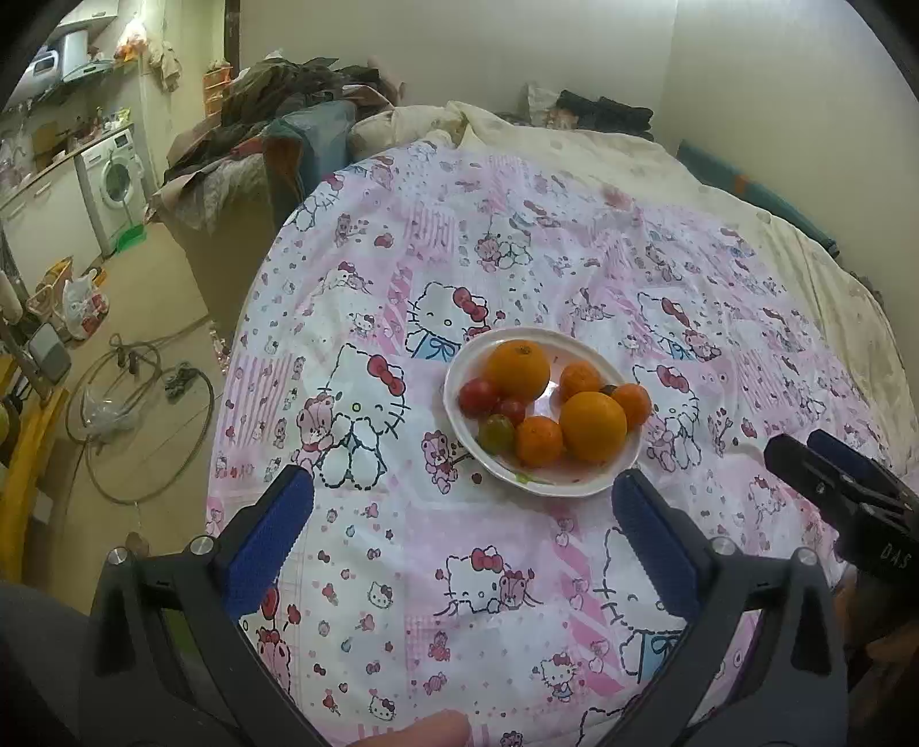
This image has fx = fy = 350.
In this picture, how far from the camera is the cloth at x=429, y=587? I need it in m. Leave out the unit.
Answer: 0.208
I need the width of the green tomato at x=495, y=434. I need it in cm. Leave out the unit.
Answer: 3.1
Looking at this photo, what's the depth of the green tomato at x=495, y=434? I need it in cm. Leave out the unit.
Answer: 28.7
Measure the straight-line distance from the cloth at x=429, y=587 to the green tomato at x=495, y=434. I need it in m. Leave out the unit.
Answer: 0.134
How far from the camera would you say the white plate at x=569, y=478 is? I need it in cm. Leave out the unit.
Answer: 28.7
